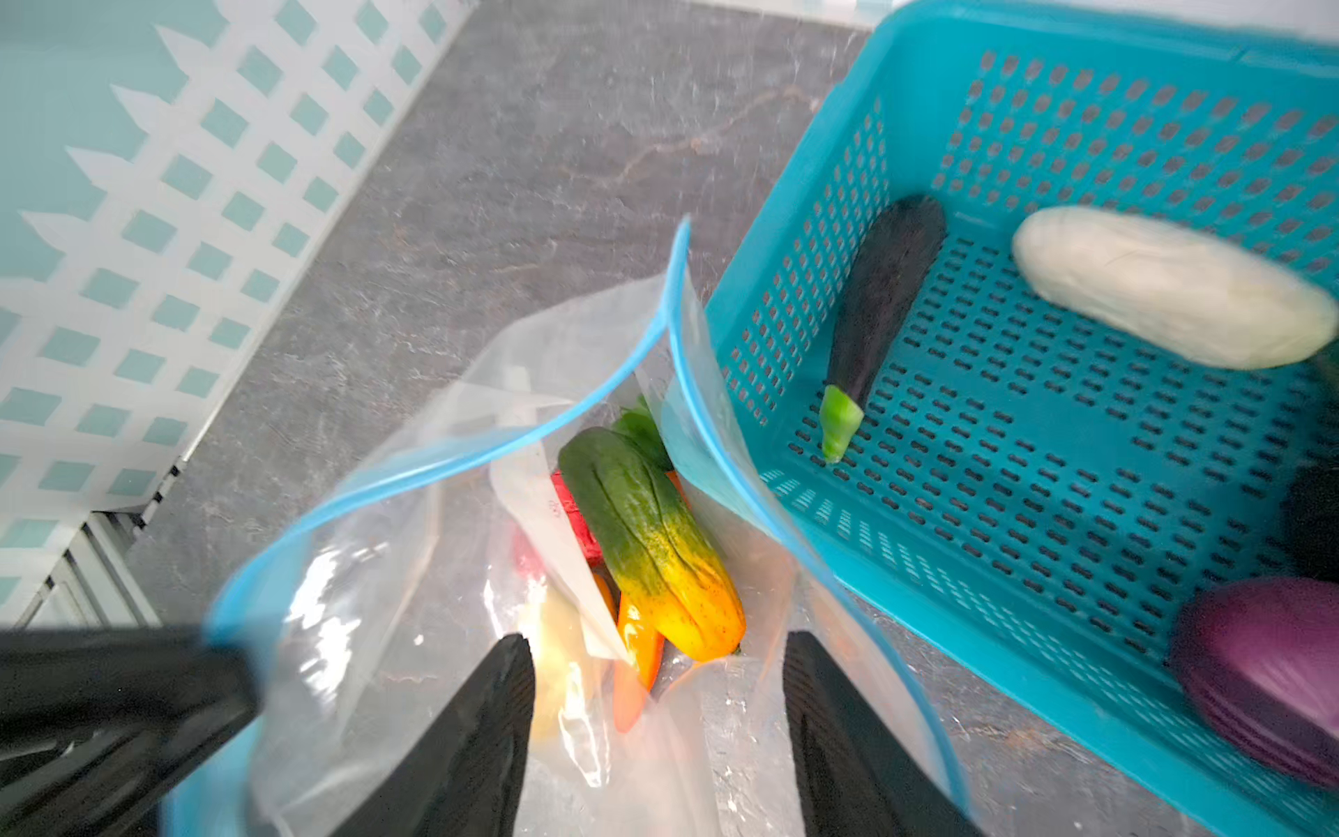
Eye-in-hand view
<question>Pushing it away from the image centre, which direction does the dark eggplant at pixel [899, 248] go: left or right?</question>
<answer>right</answer>
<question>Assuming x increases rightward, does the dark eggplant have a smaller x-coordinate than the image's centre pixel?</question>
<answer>no</answer>
